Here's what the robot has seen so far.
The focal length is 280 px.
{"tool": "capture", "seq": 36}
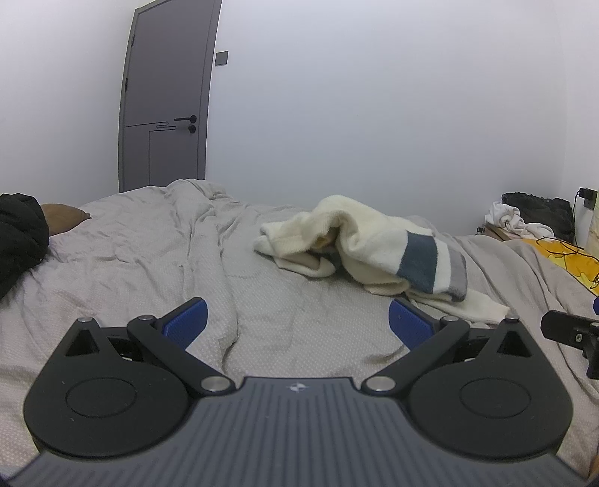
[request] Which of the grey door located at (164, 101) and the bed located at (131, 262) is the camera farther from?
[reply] the grey door
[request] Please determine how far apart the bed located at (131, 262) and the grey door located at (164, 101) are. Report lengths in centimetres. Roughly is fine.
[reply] 161 cm
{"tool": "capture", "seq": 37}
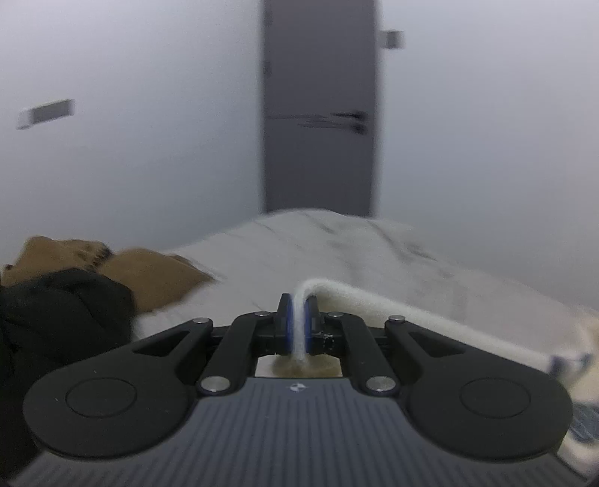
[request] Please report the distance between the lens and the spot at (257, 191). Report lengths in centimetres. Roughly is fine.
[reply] 202 cm
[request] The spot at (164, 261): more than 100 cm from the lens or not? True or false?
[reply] false
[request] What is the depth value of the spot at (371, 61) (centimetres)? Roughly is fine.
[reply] 113 cm
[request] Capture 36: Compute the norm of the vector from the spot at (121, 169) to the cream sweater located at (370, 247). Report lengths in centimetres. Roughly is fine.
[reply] 229 cm
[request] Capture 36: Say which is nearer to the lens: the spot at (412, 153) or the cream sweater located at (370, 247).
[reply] the cream sweater located at (370, 247)
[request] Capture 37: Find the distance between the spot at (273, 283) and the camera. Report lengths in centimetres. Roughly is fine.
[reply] 50 cm
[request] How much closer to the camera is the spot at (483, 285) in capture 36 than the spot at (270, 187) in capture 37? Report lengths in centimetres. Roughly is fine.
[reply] 133 cm
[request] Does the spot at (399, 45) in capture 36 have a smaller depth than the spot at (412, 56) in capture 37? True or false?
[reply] false
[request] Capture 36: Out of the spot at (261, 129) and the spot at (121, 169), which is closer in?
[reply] the spot at (261, 129)
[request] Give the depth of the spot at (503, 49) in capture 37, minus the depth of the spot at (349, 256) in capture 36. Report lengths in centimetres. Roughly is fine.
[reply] 13 cm
